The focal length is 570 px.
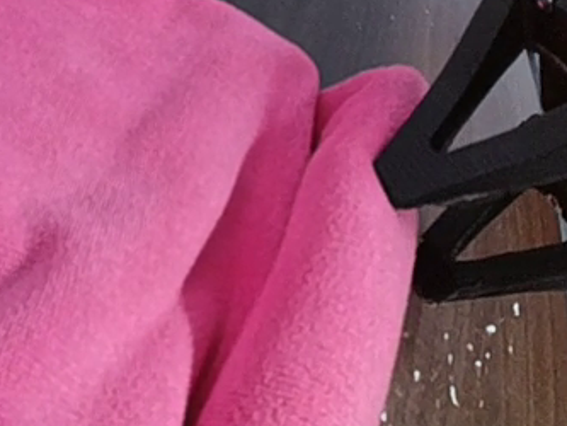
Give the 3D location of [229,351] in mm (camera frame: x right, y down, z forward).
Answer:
(-10, 27, 107)

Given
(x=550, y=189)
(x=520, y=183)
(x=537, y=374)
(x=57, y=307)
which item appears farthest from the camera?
(x=537, y=374)

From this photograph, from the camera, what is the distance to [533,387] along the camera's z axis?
22.6 cm

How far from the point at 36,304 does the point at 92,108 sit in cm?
5.0

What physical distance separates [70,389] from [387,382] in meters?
0.062

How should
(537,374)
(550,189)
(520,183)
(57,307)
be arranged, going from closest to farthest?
(57,307) → (520,183) → (550,189) → (537,374)

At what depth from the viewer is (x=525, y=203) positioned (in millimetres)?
308

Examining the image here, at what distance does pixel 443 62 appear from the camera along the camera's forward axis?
0.316 m

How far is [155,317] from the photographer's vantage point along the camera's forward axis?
0.100m

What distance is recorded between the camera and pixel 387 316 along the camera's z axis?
11.3cm

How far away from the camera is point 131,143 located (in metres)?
0.118

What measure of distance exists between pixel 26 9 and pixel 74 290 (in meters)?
0.071

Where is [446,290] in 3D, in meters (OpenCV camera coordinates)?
(0.048, 0.022, 0.161)

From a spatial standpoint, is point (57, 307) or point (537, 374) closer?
point (57, 307)

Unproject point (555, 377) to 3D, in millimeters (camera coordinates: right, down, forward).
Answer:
(133, 76, 248)

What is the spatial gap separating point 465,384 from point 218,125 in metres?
0.126

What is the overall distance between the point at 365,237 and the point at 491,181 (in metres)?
0.031

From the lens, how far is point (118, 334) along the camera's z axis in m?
0.091

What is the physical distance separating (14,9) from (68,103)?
2.8cm

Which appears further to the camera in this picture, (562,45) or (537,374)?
(537,374)

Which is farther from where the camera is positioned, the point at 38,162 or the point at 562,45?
the point at 562,45

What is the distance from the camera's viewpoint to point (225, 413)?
88 millimetres

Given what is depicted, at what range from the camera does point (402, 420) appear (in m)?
0.158
